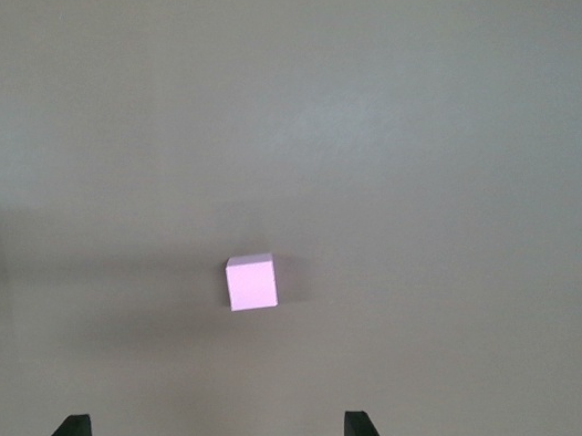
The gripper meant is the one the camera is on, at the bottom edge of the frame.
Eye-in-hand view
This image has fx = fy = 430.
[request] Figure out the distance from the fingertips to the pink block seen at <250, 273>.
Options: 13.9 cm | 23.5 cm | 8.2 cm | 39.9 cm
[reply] 39.9 cm
